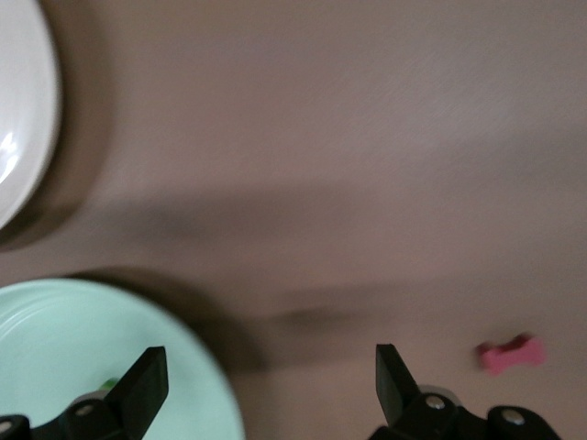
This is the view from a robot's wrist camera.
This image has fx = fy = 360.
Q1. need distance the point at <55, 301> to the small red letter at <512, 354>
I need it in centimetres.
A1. 27.1 cm

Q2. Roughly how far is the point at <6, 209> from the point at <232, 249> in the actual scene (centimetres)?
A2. 12.2 cm

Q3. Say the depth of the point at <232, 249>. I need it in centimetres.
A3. 21.0 cm

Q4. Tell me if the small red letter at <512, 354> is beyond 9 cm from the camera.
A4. yes

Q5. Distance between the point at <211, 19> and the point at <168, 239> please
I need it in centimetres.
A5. 12.6 cm

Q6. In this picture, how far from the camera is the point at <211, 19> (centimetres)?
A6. 19.1 cm

